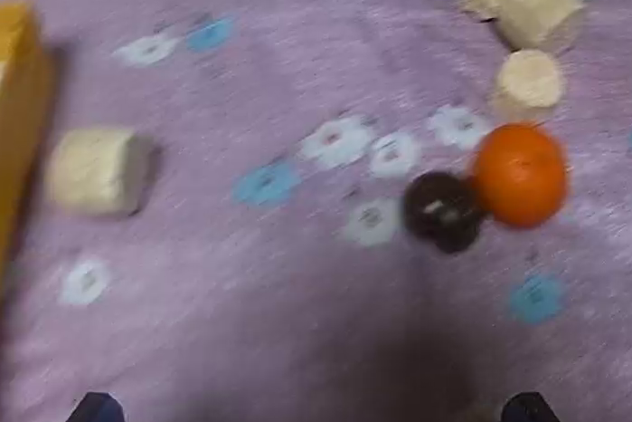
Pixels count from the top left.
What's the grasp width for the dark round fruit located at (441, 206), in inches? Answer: Best guess: 1.1 in.
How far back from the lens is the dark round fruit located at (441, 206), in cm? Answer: About 16.9 cm from the camera.
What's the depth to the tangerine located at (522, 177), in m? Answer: About 0.165 m.
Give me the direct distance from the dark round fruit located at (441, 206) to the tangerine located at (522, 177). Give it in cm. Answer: Approximately 2.8 cm.
